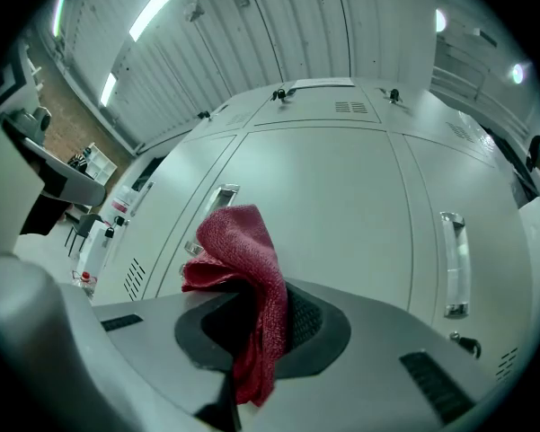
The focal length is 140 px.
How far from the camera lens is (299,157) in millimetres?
180

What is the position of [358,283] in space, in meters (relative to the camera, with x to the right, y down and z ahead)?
(0.072, 0.055, 0.094)

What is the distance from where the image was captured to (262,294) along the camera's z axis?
0.245ft

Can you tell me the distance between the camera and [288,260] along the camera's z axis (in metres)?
0.120

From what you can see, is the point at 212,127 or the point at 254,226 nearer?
the point at 254,226

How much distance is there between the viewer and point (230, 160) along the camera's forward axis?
0.738 feet

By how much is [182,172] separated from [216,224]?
0.867ft

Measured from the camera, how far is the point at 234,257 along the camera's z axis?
7.3 centimetres

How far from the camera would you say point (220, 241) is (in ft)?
0.249

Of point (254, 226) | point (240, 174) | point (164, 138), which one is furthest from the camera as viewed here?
point (164, 138)

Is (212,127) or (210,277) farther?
(212,127)

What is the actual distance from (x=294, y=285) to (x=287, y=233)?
5.7cm

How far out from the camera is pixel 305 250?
12.0cm

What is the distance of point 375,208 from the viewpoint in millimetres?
117

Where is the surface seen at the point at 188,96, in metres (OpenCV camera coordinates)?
(-1.291, -1.885, 1.511)

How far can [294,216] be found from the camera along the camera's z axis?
0.140m

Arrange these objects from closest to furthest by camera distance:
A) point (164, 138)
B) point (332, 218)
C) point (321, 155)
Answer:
point (332, 218)
point (321, 155)
point (164, 138)

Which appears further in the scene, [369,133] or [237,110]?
[237,110]

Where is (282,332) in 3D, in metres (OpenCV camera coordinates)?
(0.008, 0.072, 0.069)

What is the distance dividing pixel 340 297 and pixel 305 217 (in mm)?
84

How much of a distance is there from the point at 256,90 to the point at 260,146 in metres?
0.542

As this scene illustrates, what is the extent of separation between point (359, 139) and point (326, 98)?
210 millimetres

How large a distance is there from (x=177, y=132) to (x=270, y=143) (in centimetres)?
305.5
